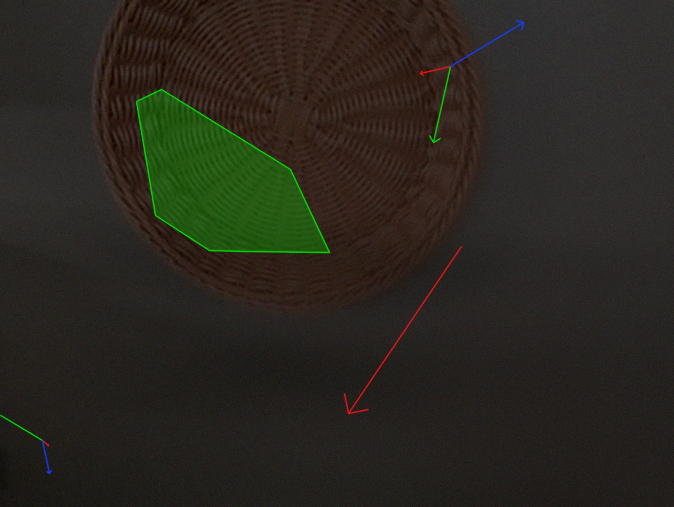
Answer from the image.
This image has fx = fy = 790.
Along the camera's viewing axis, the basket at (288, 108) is 63.2 cm out.
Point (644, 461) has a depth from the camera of 68.4 cm.
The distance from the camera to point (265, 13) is 61.9 cm.
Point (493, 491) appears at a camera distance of 70.7 cm.
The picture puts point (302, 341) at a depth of 69.2 cm.
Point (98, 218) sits 68.6 cm from the camera.
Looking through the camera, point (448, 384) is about 68.7 cm away.
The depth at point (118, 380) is 72.2 cm.
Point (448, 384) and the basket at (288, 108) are 27.3 cm apart.
